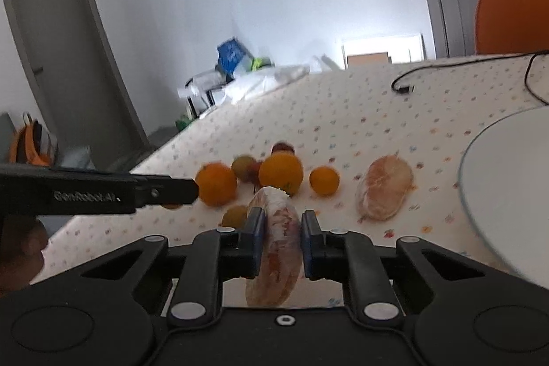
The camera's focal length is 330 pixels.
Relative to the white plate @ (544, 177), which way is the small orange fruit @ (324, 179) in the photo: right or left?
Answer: left
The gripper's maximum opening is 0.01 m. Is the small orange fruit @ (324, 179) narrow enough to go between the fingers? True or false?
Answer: false
